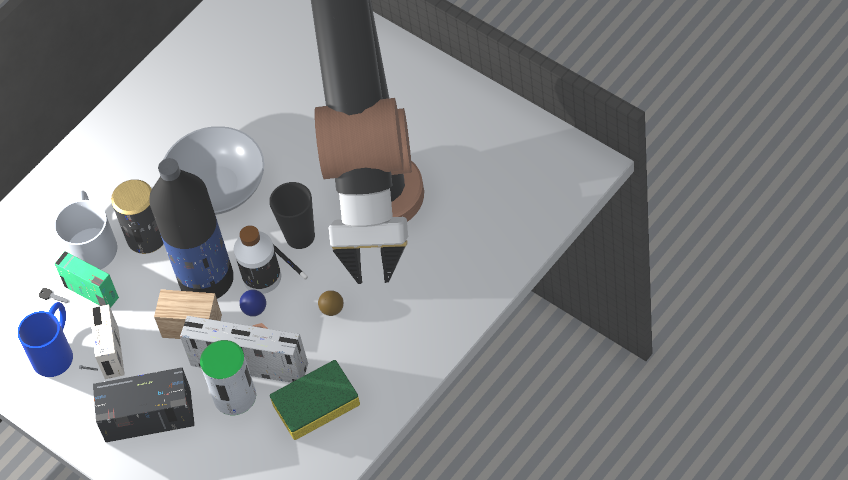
The vector from the box at pixel <86, 280> to the ball at pixel <330, 303> has a length of 0.38 meters.
The box at pixel <86, 280> is at a depth of 3.54 meters.
The distance from the camera to the bowl at pixel <221, 164> is 3.72 meters.
The camera sees the ball at pixel <330, 303> at a depth of 3.51 meters.
The depth of the surface at <203, 191> is 3.40 meters.
